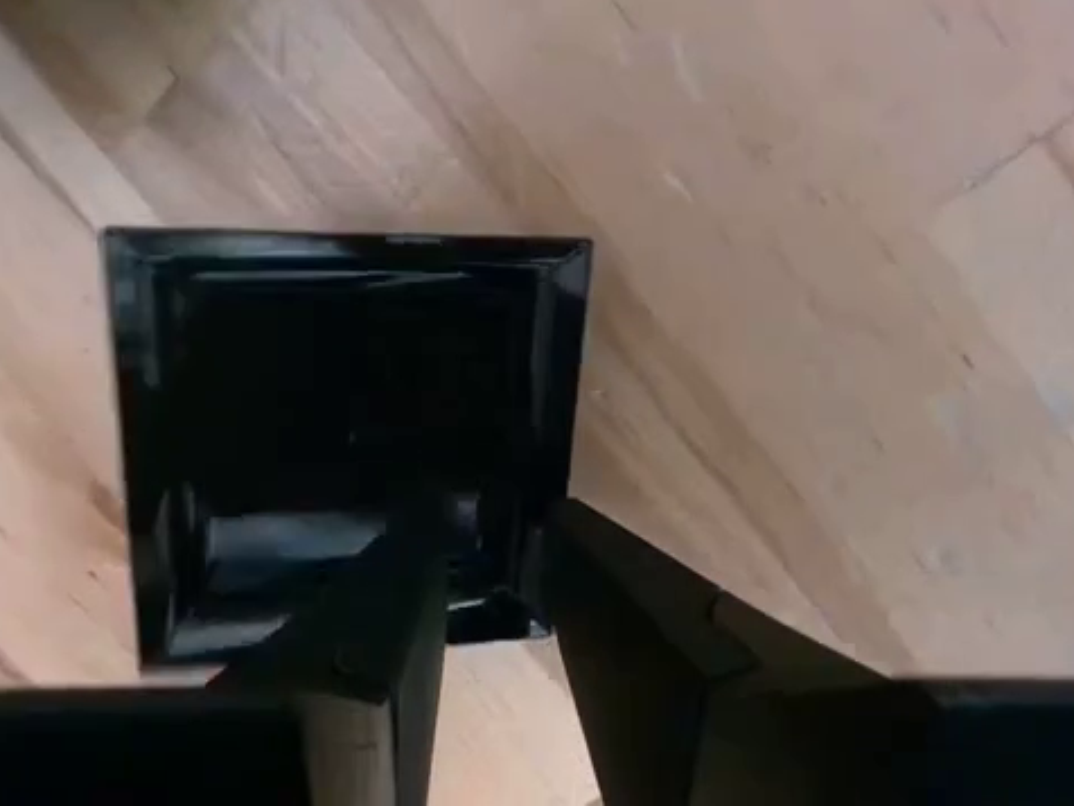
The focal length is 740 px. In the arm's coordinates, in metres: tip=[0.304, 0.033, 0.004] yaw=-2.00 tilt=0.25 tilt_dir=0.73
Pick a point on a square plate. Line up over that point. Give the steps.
Square plate: at (350, 423)
Going straight down, the gripper lands at: (516, 505)
Error right in the picture ≈ -0.026 m
Error up in the picture ≈ 0.013 m
Picture right, in the arm's axes = (cos(yaw), sin(yaw)) = (cos(-2.00), sin(-2.00)) = (-0.416, -0.909)
Picture up, in the arm's axes = (-sin(yaw), cos(yaw)) = (0.909, -0.416)
Move = error right × picture right + error up × picture up = -0.026 × (-0.416, -0.909) + 0.013 × (0.909, -0.416) = (0.023, 0.018) m
New position = tip + move = (0.304, 0.033) + (0.023, 0.018) = (0.327, 0.051) m
Distance to move = √(0.023² + 0.018²) = 0.029 m
Lined up before moving (within 0.02 m)? 0.029 ≥ 0.02, so no
